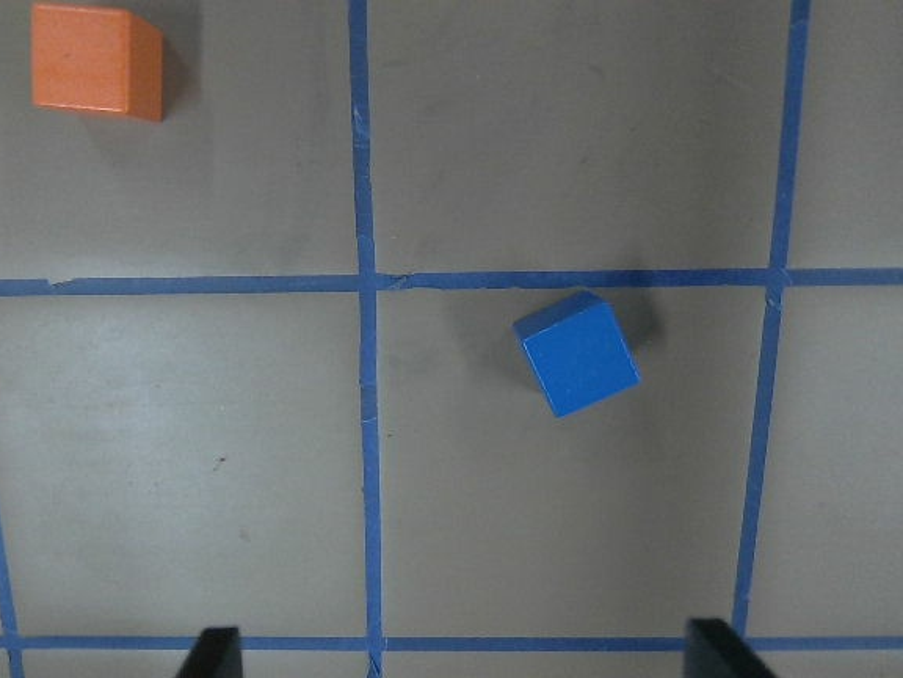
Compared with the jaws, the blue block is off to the right.
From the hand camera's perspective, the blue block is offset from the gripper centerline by 1.9 inches up.
